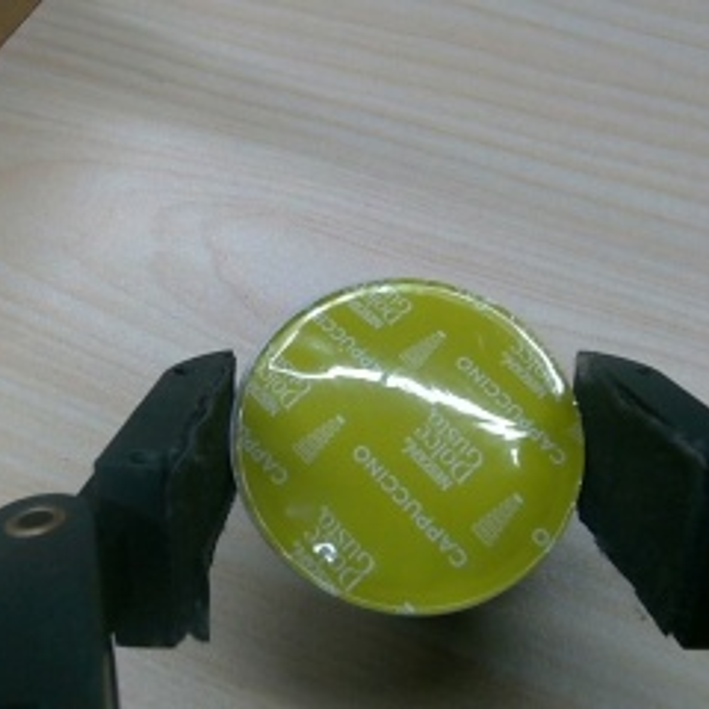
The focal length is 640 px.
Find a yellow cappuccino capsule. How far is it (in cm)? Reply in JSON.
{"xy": [406, 444], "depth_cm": 8.0}
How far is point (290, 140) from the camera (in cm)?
16.8
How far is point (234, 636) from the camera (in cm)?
11.5
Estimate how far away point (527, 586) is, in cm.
11.8
